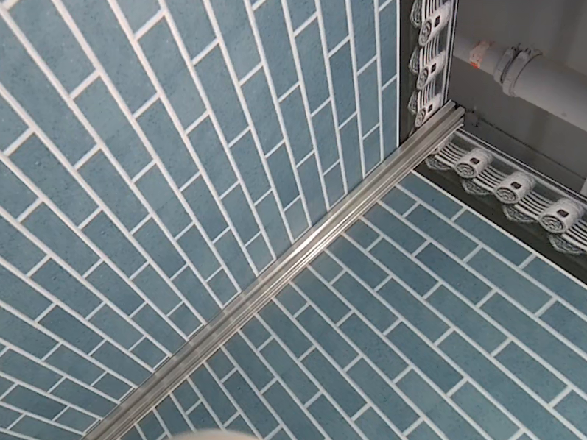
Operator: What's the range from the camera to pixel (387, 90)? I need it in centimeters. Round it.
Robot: 83 cm
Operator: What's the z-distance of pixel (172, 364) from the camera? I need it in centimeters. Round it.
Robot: 82 cm
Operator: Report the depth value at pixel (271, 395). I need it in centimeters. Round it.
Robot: 78 cm
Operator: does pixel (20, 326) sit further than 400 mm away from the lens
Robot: Yes
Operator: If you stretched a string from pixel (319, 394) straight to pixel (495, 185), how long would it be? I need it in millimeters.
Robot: 432 mm
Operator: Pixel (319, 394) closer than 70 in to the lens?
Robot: Yes
